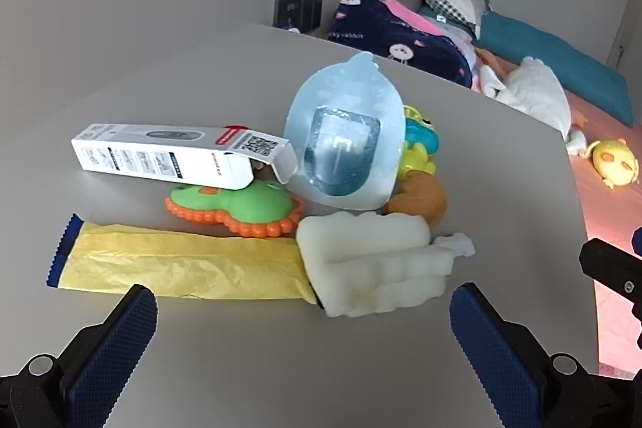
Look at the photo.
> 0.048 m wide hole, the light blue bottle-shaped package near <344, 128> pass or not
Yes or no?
no
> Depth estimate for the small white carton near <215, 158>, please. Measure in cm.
18.3 cm
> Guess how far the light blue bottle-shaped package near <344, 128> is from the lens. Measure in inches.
9.2 in
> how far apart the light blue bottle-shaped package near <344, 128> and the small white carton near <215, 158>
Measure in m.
0.092 m
